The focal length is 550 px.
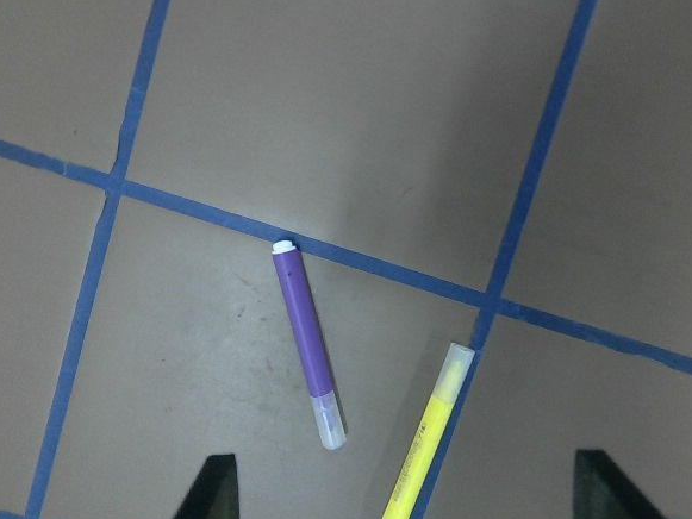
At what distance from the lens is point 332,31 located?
0.328m

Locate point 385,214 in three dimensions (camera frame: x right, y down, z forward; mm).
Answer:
(24, -28, 340)

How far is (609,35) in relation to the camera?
32.3cm

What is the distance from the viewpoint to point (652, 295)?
34.1 centimetres

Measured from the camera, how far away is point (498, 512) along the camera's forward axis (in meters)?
0.362

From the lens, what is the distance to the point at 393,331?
34.9 cm

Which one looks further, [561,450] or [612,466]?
[561,450]

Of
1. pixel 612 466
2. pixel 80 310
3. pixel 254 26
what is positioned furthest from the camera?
pixel 80 310

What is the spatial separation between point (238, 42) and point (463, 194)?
0.533 ft

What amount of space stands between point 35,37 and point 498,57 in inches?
10.87

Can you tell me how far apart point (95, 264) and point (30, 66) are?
125 millimetres

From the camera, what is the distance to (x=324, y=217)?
1.121 feet

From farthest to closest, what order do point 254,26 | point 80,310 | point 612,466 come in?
point 80,310 → point 254,26 → point 612,466

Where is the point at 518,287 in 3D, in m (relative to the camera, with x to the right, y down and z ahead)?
(0.108, 0.018, 0.343)

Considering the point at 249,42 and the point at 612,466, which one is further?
the point at 249,42

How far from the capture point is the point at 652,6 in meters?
0.320

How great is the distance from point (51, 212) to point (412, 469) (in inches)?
10.92

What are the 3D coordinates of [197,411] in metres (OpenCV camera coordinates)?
(-0.096, 0.099, 0.360)

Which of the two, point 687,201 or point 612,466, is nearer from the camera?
point 612,466

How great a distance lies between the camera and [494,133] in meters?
0.332

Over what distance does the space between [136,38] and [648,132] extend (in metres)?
0.311

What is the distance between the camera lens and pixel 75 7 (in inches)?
13.07

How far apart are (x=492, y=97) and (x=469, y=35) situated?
0.038m
